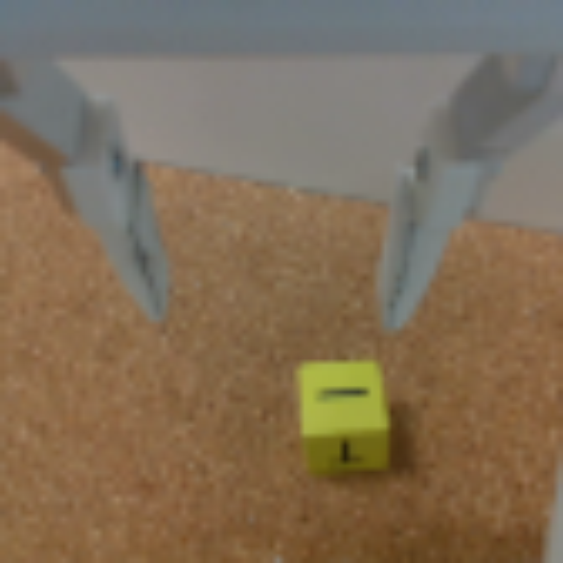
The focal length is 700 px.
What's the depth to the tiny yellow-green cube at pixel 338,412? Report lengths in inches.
Close to 10.7 in.
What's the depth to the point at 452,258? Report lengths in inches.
Close to 14.0 in.
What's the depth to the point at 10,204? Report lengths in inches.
Close to 16.0 in.
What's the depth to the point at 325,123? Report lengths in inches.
Close to 16.5 in.
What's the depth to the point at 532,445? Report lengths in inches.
Close to 11.4 in.
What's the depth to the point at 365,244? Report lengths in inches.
Close to 14.4 in.
